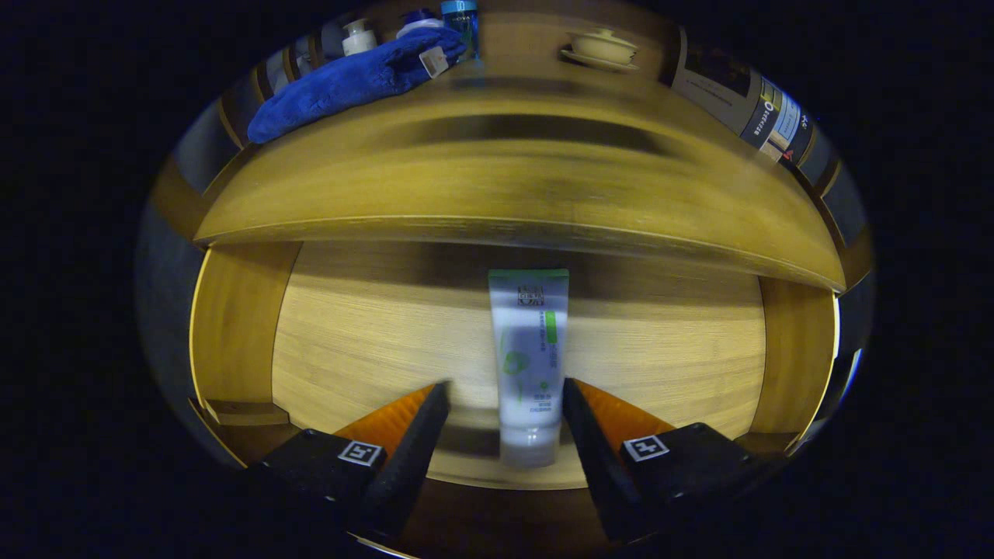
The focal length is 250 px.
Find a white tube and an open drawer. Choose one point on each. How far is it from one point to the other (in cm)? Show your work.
White tube: at (529, 364), depth ≈ 13.7 cm
Open drawer: at (373, 333), depth ≈ 16.5 cm
Difference across the image ≈ 10.9 cm
Depth difference = 16.5 − 13.7 = 2.8 cm
Total distance = √(difference across the image² + depth difference²) = √(10.9² + 2.8²) = 11.3 cm
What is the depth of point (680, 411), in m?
0.146
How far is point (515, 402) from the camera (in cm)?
13.1
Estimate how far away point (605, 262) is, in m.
0.177
